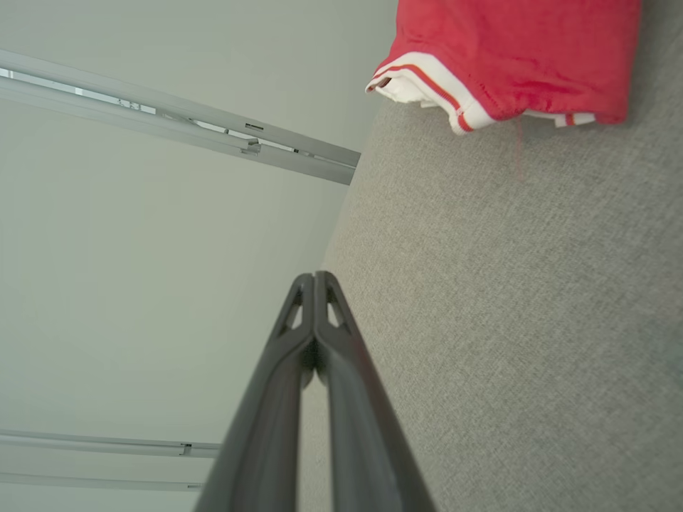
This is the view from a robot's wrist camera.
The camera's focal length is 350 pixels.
| the garment located at 516,56-the spot at 260,78 closer to camera | The garment located at 516,56 |
| the spot at 531,368 distance from viewpoint | 17 cm |
| distance to the spot at 226,383 minus distance to the spot at 561,259 | 84 cm |
| depth to the spot at 449,155 | 25 cm |
| measured distance the garment located at 516,56 to the spot at 64,243 | 87 cm |
| real distance the spot at 449,155 to the spot at 522,184 | 7 cm |
